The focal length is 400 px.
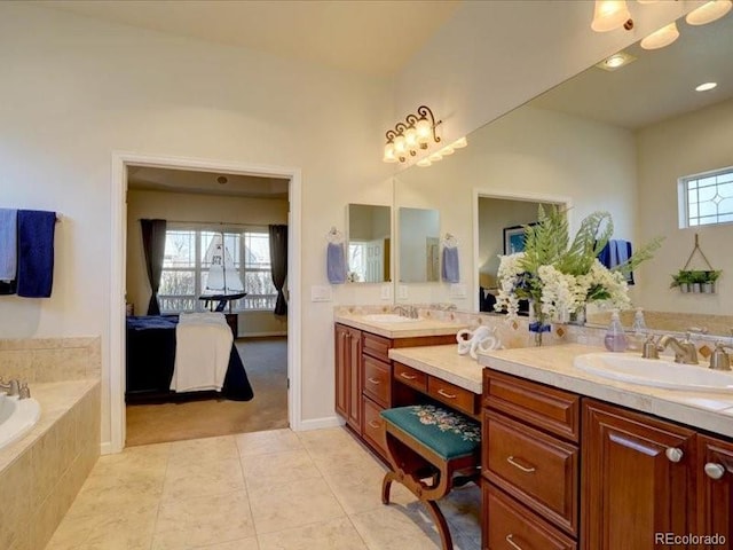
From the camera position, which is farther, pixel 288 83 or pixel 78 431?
pixel 288 83

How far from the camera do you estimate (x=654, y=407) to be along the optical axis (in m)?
1.00

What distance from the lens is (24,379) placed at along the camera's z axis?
102 inches

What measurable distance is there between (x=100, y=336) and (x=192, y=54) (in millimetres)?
2122

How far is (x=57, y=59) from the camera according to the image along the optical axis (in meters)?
2.69

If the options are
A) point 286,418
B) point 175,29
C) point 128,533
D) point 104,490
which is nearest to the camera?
point 128,533

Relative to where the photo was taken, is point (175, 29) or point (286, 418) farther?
point (286, 418)

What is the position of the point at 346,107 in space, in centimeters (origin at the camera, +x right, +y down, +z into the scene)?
(-17, -141, 340)

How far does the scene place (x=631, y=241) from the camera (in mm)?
1758

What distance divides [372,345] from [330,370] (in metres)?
0.84

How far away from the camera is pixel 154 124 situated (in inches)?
113

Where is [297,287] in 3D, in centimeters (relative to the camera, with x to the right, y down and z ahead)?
(-55, 10, 322)

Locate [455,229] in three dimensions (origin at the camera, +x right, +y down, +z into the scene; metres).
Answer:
(0.65, -0.33, 2.96)

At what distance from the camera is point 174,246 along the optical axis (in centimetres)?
750

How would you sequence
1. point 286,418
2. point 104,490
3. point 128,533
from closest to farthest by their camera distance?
1. point 128,533
2. point 104,490
3. point 286,418

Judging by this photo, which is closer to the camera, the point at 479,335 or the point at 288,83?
the point at 479,335

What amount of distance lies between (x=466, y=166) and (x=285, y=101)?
1.54 metres

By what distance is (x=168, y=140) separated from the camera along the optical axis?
9.57 feet

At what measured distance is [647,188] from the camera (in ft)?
5.65

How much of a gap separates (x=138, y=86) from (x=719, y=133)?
10.8 feet

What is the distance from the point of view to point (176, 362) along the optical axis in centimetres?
394

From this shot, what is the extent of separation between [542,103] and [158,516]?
9.48 feet

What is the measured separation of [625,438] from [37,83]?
144 inches
